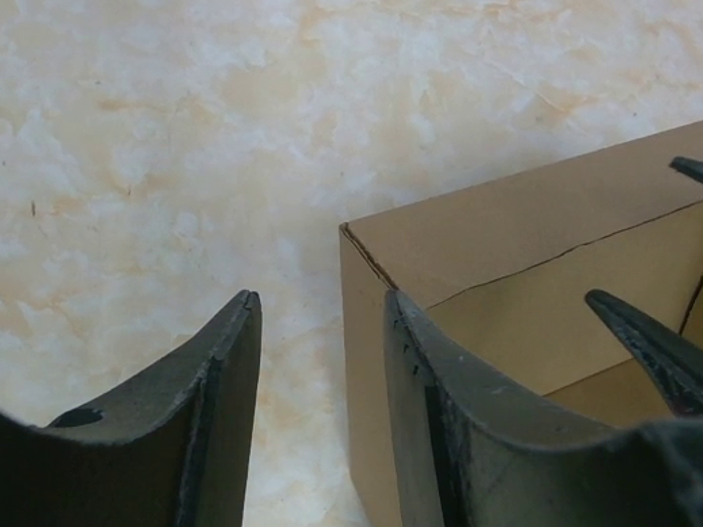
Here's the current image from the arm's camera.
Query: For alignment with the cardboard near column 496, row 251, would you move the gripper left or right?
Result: right
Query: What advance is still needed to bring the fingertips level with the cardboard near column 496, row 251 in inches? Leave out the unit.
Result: 2.0
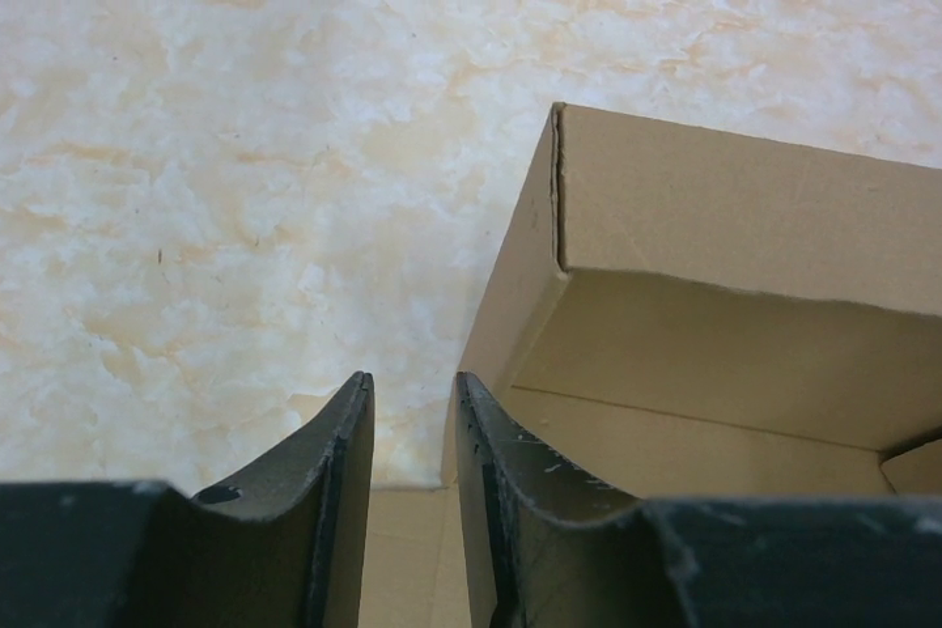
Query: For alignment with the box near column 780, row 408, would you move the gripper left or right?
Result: right
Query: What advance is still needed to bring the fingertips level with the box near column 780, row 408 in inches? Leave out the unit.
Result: 2.3
